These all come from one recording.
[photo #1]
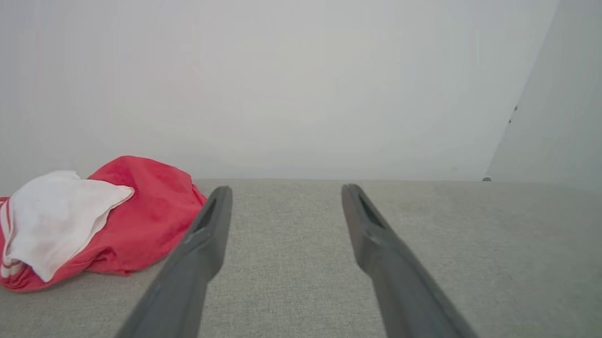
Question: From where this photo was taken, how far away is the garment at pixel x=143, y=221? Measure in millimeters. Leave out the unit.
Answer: 290

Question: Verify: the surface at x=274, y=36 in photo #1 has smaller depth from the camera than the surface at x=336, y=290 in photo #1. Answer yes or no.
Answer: No

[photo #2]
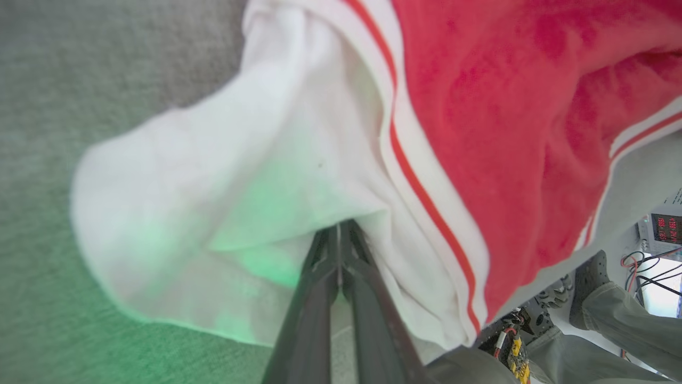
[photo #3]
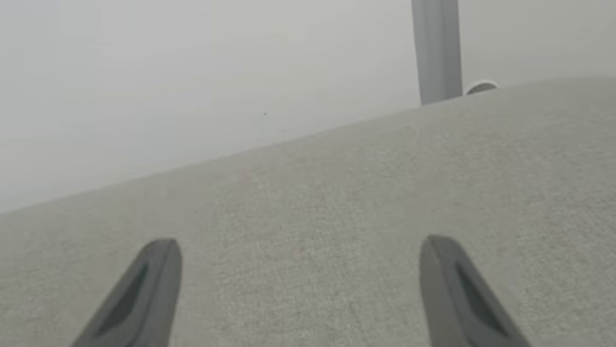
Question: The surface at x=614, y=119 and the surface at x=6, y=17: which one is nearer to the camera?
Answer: surface at x=614, y=119

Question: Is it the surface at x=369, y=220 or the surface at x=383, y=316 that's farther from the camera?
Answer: surface at x=369, y=220

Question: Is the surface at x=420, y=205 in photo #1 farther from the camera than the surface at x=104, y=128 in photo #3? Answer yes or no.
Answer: No

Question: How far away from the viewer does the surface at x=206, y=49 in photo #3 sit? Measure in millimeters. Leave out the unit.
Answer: 579

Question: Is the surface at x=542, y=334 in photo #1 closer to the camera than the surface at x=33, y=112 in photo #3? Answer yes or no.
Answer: Yes

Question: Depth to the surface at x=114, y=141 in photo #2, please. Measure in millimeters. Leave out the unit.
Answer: 63

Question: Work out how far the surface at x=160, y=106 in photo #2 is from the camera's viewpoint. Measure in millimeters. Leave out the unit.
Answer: 65

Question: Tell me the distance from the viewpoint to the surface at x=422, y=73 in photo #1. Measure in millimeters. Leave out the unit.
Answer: 614

